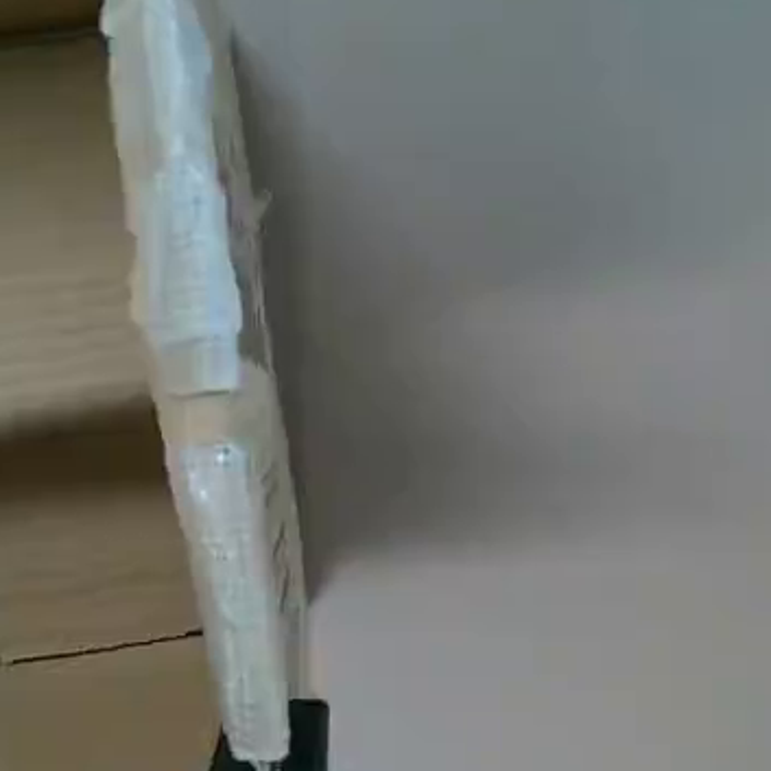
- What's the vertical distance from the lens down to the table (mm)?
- Around 319 mm.
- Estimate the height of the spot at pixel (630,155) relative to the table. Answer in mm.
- Around 0 mm.
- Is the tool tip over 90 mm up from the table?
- Yes.
